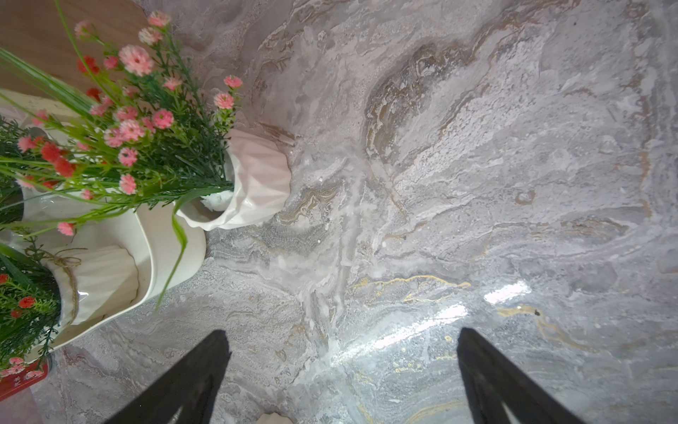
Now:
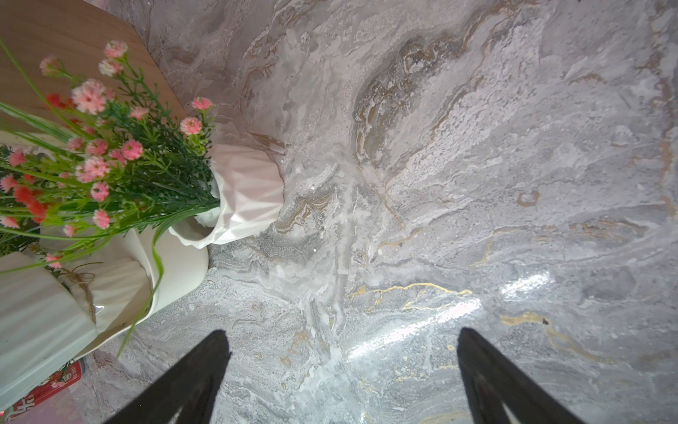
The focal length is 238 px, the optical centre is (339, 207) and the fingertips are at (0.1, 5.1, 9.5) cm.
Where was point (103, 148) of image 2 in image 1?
[133, 115]
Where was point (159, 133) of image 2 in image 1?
[186, 107]
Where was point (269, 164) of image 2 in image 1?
[278, 154]
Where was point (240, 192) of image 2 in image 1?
[253, 176]
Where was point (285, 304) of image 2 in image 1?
[285, 295]
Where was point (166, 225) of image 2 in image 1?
[182, 201]
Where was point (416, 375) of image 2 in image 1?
[413, 366]
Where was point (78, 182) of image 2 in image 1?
[106, 145]
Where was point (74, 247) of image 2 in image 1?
[85, 216]
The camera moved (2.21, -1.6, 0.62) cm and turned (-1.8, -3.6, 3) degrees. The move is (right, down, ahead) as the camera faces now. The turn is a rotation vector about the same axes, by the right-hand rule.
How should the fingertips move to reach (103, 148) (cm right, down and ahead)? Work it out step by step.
Match in image 1: (133, 115)
Lens distortion: small
Without the rotation = (133, 115) rotated by (1.8, 3.6, -3) degrees = (151, 121)
Parallax in x = 151 − 103 = 48 px
Pixels from centre = 151 − 339 = -188 px
Depth = (focal length × move right − pixels from centre × move ahead) / parallax = (238 × 2.21 − (-188) × 0.62) / 48 = (525.98 − (-116.56)) / 48 = 642.54 / 48 = 13.4 cm
Right of the camera ≈ -13.3 cm
Down from the camera ≈ -3.1 cm
Offset = (right, down, depth) − fingertips = (-13.3, -3.1, 13.4) − (0.1, 5.1, 9.5) = (-13.4, -8.2, 3.9) cm
Between the fingers? no
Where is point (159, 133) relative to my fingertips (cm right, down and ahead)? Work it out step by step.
Match in image 1: (186, 107)
Lens distortion: small
Without the rotation = (186, 107) rotated by (1.8, 3.6, -3) degrees = (200, 110)
Parallax in x = 200 − 159 = 41 px
Pixels from centre = 200 − 339 = -139 px
Depth = (focal length × move right − pixels from centre × move ahead) / parallax = (238 × 2.21 − (-139) × 0.62) / 41 = (525.98 − (-86.18)) / 41 = 612.16 / 41 = 14.9 cm
Right of the camera ≈ -11.3 cm
Down from the camera ≈ -4.4 cm
Offset = (right, down, depth) − fingertips = (-11.3, -4.4, 14.9) − (0.1, 5.1, 9.5) = (-11.4, -9.5, 5.4) cm
Between the fingers? no
